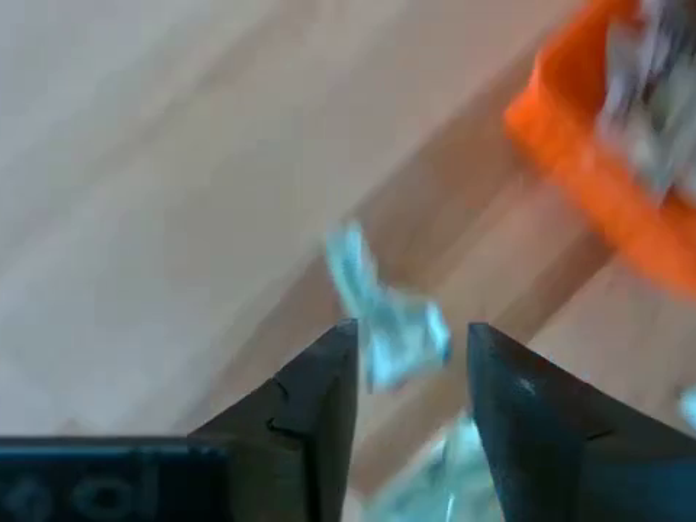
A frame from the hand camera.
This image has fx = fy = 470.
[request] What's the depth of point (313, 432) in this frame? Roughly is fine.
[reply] The camera is 0.06m from point (313, 432).
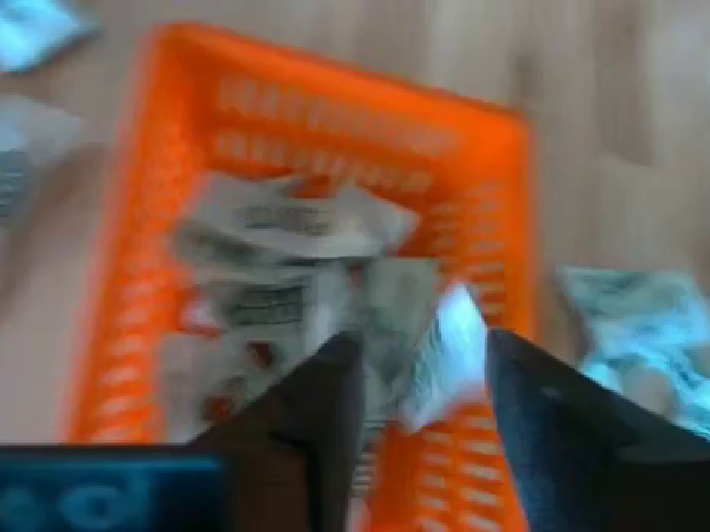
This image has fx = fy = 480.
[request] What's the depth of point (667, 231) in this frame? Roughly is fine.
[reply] The camera is 0.24m from point (667, 231).
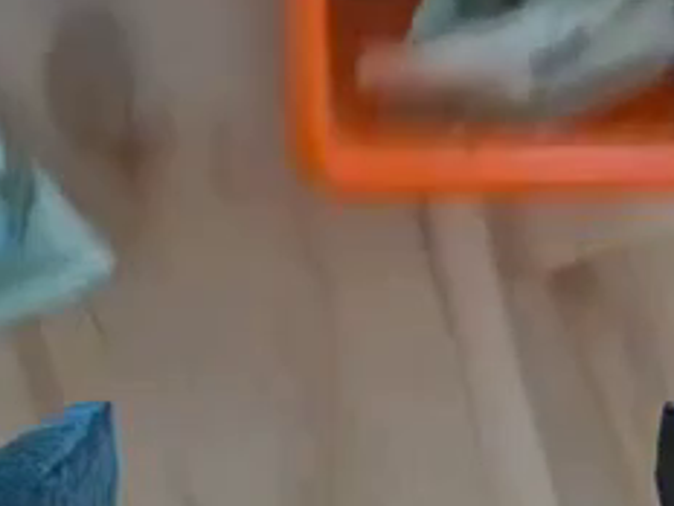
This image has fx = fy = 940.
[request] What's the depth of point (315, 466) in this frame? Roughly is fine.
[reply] The camera is 0.19m from point (315, 466).
